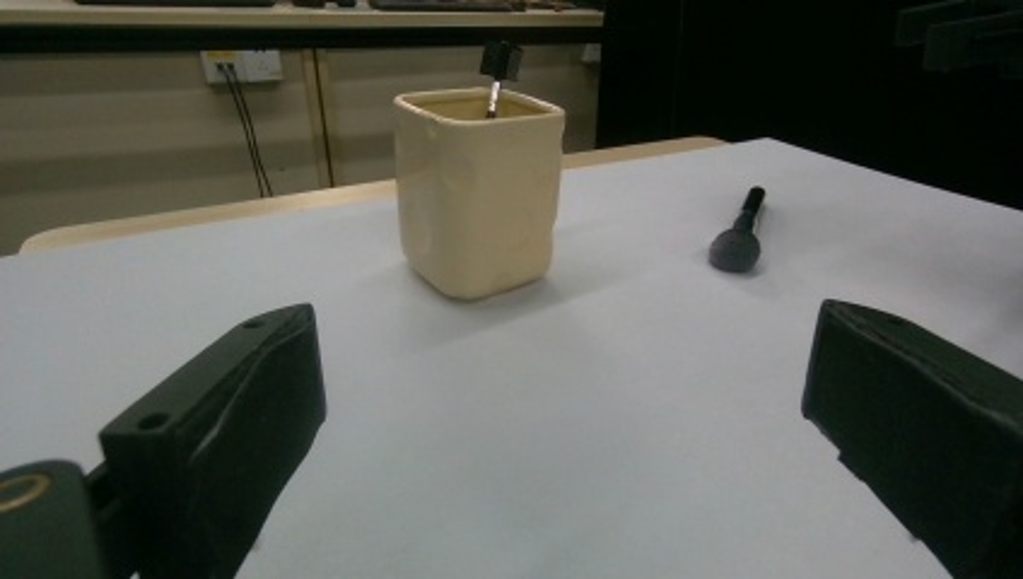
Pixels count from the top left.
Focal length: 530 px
the cup, width
A. 3.7 inches B. 6.1 inches C. 1.3 inches D. 2.2 inches
Answer:
A
closer one? the makeup brush / the cup
A. the makeup brush B. the cup
Answer:
B
how far the cup at (481, 191) from the makeup brush at (739, 237)
A. 2.8 inches B. 1.7 inches C. 7.7 inches D. 4.6 inches
Answer:
C
